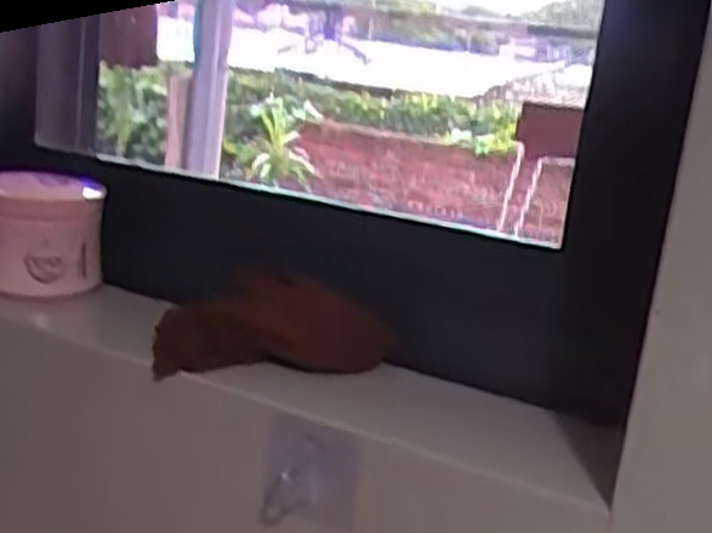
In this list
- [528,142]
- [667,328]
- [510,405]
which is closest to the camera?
[667,328]

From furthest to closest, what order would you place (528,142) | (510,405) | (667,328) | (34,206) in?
(528,142) > (34,206) > (510,405) > (667,328)

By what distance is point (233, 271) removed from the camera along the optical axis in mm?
696

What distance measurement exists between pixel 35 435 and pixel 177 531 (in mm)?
134

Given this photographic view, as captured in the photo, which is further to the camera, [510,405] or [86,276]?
[86,276]

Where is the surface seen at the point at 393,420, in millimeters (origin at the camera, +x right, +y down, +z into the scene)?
(24, 98, 600)

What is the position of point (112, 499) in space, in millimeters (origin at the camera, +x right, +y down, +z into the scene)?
(-177, 170, 679)

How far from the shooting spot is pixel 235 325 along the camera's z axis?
26.71 inches

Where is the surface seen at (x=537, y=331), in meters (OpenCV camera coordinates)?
(0.123, 0.044, 0.648)

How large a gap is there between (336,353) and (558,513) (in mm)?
199

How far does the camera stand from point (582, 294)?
600mm

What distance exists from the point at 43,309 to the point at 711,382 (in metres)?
0.511

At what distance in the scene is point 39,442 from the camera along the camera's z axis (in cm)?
69.6

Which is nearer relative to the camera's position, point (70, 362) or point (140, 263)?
point (70, 362)

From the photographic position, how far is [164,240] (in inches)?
29.94

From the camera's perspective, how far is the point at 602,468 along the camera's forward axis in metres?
0.629

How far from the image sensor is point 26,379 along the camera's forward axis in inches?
27.71

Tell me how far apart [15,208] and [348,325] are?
0.283m

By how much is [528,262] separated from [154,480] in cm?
30.1

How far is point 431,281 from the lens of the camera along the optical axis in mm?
691

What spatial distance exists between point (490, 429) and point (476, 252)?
126 mm

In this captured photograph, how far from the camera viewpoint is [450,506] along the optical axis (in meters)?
0.560

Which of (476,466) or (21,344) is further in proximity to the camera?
(21,344)
